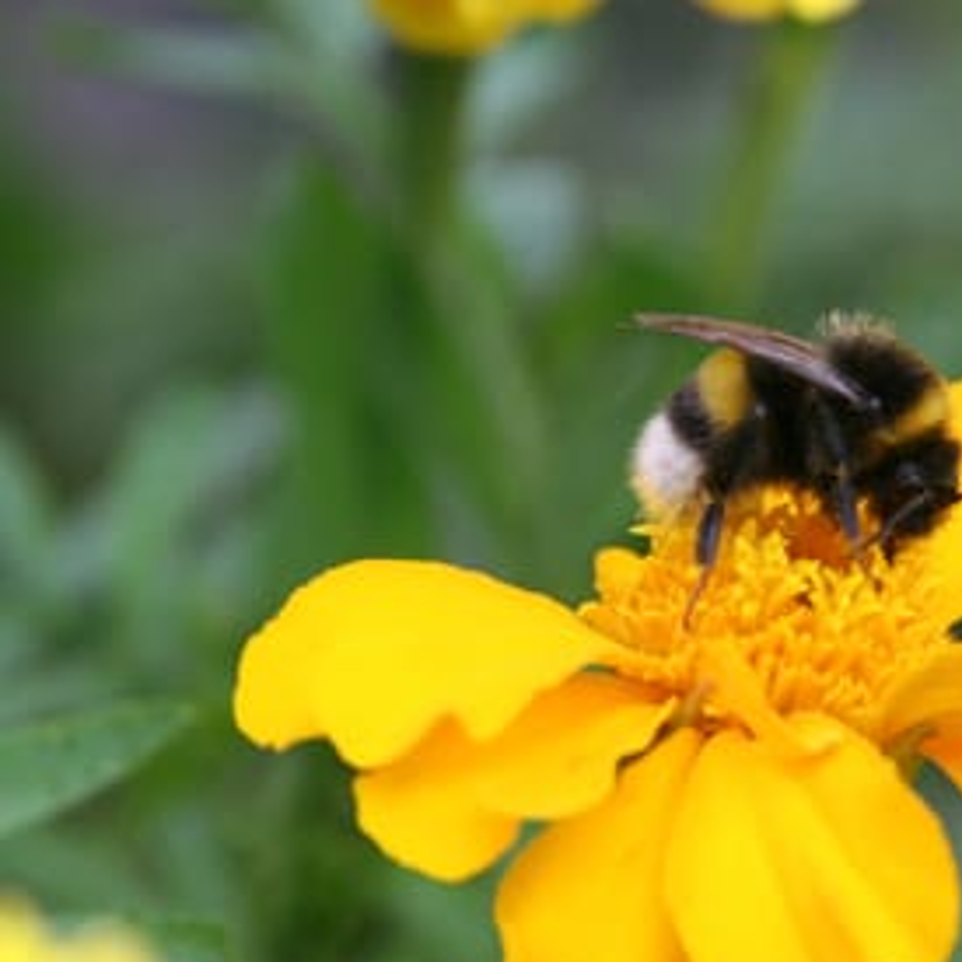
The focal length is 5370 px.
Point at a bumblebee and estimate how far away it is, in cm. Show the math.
Location: (806, 432)
Edge pixels: (655, 414), (960, 453)
Apparent size = √((960 - 655)² + (453 - 414)²) = 307 px
True size ≈ 1.6 cm
Depth = focal length × true size / apparent size = 5370 × 1.6 / 307 = 28.0 cm
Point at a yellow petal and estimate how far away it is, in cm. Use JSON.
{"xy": [578, 960], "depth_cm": 25.5}
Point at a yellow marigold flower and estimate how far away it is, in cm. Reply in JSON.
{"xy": [792, 781], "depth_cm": 26.1}
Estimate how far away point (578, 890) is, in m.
0.26
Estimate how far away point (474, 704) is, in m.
0.26
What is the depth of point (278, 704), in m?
0.26
